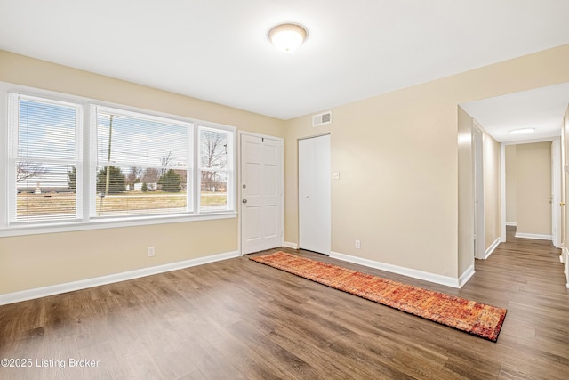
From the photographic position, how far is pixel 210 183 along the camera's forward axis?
173 inches

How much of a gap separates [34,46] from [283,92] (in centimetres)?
278

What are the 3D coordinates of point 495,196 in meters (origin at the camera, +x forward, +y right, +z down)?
(5.29, 4.24, 0.13)

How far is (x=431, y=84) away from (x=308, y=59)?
1.69 meters

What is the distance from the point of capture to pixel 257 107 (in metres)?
4.57

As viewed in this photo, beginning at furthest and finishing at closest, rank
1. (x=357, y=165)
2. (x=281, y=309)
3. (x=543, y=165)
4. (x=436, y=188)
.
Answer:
(x=543, y=165), (x=357, y=165), (x=436, y=188), (x=281, y=309)

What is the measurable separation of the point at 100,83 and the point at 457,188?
455 cm

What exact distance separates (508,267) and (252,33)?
470 centimetres

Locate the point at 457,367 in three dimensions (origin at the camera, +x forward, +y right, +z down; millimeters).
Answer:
(1751, 1152, 1184)

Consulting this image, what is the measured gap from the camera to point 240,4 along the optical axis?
201 centimetres

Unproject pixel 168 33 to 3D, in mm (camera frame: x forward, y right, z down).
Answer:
(2389, -1054, -1422)

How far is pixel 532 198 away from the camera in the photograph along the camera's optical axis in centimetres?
622

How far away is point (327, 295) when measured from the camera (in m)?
2.94

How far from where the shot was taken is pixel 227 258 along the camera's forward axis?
4.47 meters

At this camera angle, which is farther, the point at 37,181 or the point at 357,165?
the point at 357,165

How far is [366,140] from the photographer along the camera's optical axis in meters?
4.05

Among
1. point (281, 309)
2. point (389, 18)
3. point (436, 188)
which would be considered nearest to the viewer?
point (389, 18)

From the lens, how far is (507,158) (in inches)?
268

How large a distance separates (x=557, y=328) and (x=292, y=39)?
337 cm

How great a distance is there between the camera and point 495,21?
2.17 meters

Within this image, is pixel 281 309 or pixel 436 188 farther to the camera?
pixel 436 188

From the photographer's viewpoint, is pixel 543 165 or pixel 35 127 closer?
pixel 35 127

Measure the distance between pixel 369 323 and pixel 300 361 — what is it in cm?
82
